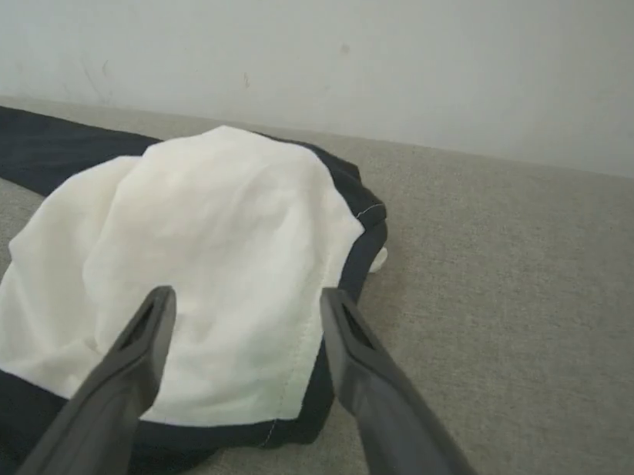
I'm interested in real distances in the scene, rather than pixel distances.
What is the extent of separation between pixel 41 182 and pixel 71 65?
371 mm

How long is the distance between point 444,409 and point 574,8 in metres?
0.39

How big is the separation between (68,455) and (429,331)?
0.625 feet

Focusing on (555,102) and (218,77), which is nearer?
(555,102)

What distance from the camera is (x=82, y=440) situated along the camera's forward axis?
57 mm

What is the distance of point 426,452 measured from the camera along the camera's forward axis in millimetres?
64

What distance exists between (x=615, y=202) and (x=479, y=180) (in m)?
0.10

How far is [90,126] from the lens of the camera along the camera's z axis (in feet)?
1.17

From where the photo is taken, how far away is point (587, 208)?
323mm

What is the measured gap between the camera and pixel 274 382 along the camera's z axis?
14.5cm

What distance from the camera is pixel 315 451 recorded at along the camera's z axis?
16.5 centimetres

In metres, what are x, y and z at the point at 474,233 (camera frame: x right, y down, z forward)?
(0.105, -0.002, 0.281)

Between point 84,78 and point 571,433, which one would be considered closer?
point 571,433

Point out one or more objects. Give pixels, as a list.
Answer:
- white mound (189, 259)

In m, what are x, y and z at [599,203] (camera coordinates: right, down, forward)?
(0.216, -0.026, 0.331)

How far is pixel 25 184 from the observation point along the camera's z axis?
27.2 centimetres

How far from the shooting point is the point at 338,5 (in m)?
0.42
